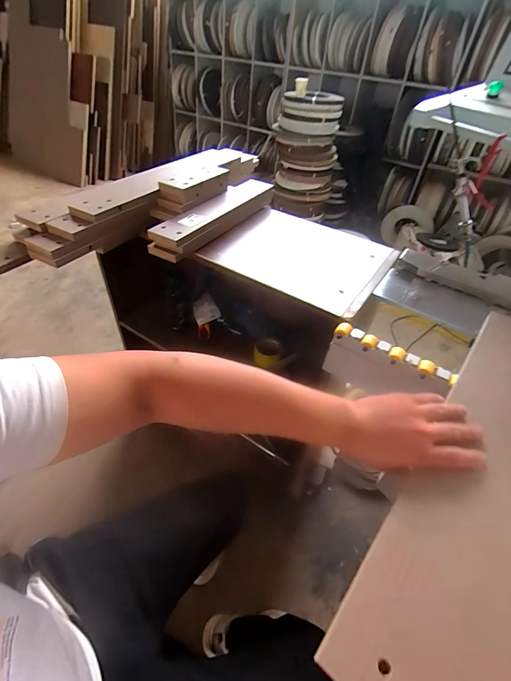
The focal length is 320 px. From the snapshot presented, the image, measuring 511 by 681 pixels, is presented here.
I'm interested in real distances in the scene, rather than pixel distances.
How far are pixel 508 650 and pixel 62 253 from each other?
0.830m

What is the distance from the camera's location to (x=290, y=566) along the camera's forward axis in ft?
3.263

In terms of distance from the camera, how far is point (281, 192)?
2429 mm

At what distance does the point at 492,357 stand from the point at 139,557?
661 mm

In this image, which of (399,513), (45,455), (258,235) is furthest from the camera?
(258,235)

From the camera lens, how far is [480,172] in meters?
0.711

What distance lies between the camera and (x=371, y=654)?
0.284 meters

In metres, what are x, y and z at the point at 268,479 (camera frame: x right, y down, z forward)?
(0.050, 0.524, 1.216)

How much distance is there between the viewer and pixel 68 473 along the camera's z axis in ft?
4.227

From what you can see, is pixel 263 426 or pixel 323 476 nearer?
pixel 263 426

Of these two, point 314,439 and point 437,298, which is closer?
point 314,439

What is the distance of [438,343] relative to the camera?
180.0 centimetres

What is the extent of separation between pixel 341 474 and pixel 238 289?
2.700ft

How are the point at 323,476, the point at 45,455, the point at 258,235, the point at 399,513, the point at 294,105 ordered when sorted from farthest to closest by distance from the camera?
the point at 294,105 → the point at 323,476 → the point at 258,235 → the point at 399,513 → the point at 45,455

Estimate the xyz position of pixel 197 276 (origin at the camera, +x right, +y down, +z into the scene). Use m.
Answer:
(-0.214, -0.235, 1.185)

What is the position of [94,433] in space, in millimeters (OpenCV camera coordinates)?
(-151, 87, 302)

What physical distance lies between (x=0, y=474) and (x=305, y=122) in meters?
2.501

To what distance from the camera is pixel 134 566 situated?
50.1 cm

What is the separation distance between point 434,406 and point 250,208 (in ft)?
2.292

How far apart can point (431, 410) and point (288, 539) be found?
0.874 meters

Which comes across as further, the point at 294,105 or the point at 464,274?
the point at 294,105

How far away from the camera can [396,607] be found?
0.993 feet

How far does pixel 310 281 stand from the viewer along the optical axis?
925 millimetres
